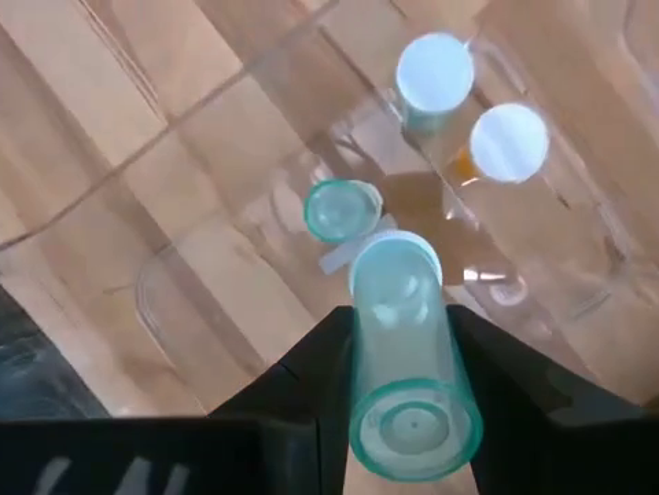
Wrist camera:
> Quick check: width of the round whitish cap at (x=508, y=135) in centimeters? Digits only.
2.6
